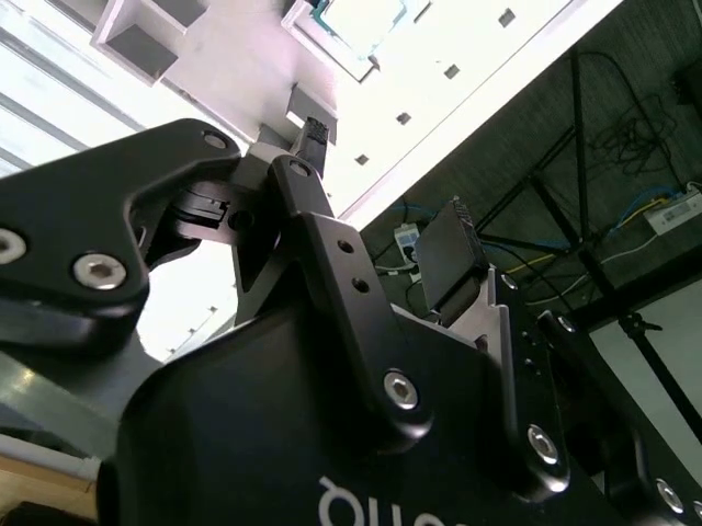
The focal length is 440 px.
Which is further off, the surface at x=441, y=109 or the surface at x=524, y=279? The surface at x=524, y=279.
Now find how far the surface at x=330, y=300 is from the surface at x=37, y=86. 11.3 inches.
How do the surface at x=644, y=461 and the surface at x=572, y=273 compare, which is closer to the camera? The surface at x=644, y=461.
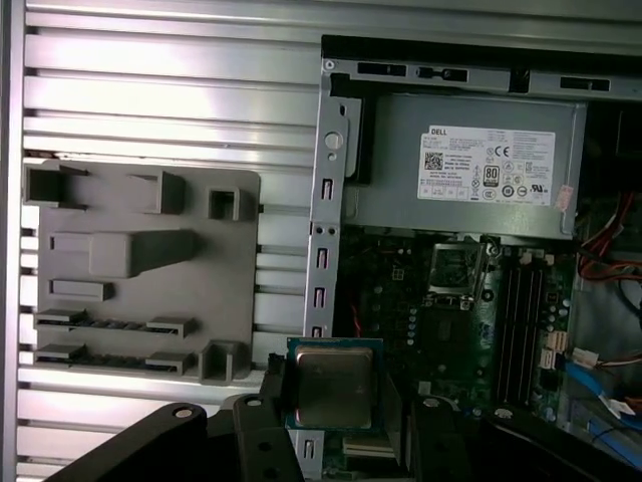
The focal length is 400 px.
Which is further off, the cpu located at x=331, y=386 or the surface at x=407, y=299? The surface at x=407, y=299.
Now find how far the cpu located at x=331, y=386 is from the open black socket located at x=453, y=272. 10.0 inches.
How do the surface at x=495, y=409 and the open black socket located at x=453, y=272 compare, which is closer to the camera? The surface at x=495, y=409.
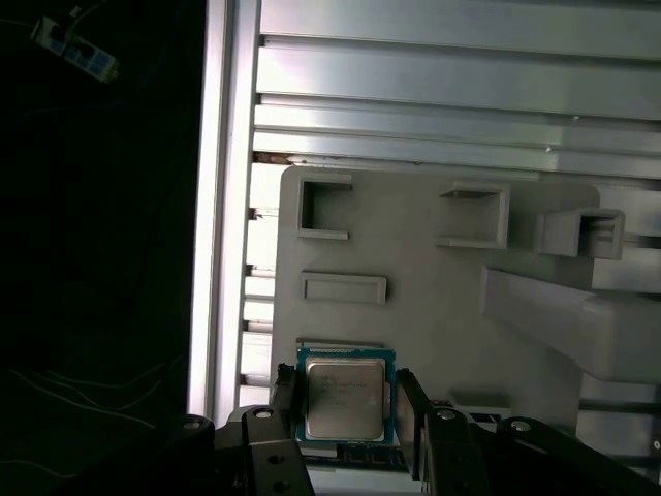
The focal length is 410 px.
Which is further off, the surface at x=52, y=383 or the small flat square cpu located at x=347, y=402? The surface at x=52, y=383.
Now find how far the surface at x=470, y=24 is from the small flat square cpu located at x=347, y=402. 10.3 inches.
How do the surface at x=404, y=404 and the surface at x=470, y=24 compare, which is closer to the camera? The surface at x=404, y=404.
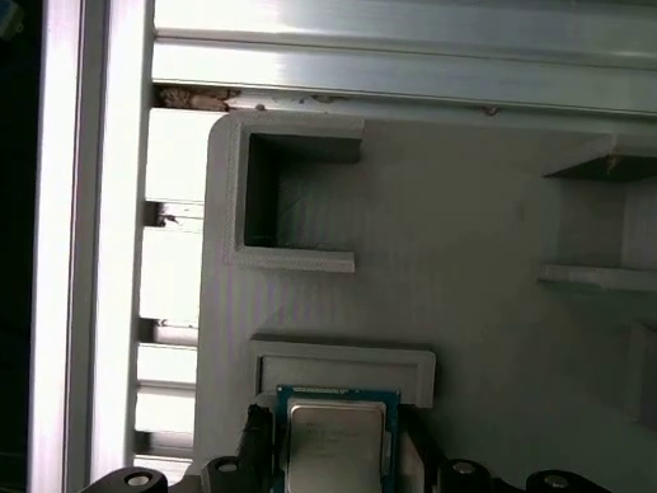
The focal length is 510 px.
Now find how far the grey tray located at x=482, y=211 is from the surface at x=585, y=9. 3.0 inches.
